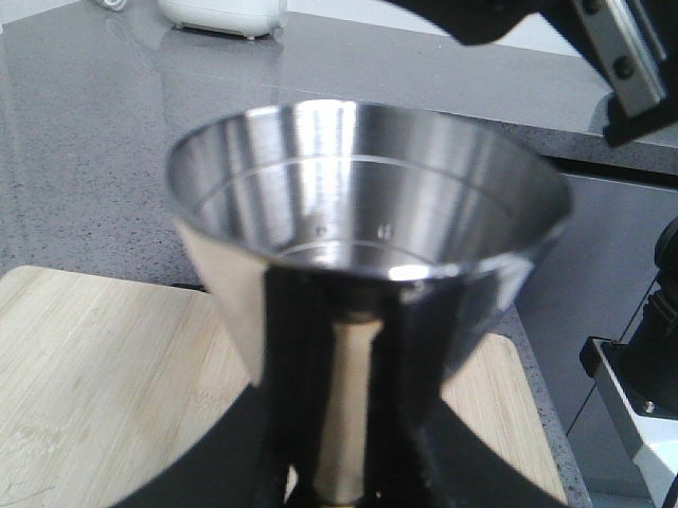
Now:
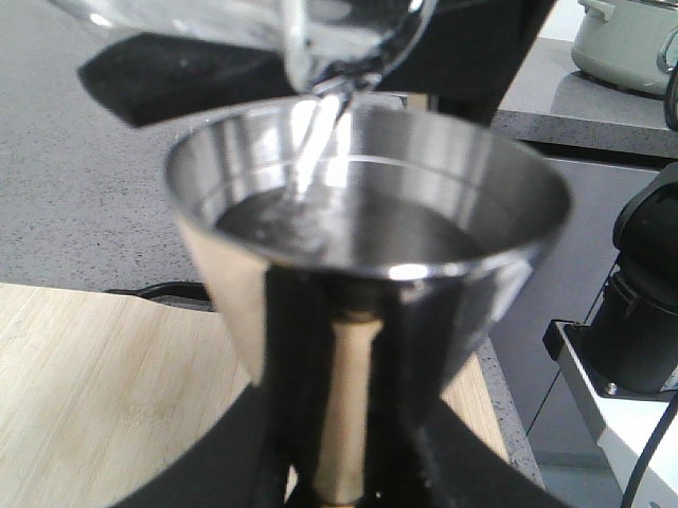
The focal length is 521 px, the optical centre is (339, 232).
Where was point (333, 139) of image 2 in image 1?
moved
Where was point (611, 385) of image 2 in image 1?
[649, 404]
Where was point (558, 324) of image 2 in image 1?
[596, 341]
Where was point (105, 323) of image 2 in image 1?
[173, 313]
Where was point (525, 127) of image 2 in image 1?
[564, 145]
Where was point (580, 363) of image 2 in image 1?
[617, 380]
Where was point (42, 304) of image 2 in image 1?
[116, 293]
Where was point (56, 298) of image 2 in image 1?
[128, 289]
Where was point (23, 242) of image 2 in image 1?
[93, 238]
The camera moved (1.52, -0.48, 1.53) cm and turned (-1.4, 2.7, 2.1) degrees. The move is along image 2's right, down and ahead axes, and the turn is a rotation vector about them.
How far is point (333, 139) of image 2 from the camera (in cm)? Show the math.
Match in image 1: it moved, so can't triangulate
Estimated depth ≈ 11.8 cm
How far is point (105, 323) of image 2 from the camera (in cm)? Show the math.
Match in image 1: (173, 313)
Lens distortion: small
Corrected for the turn = (173, 313) rotated by (1.4, -2.7, -2.1) degrees = (149, 308)
Shift in x = 149 - 105 = 44 px
Pixels from centre = 149 - 339 = -190 px
Depth = (focal length × move right - pixels from centre × move ahead) / shift = (521 × 1.52 - (-190) × 1.53) / 44 = (791.92 - (-290.7)) / 44 = 1082.62 / 44 = 24.6 cm
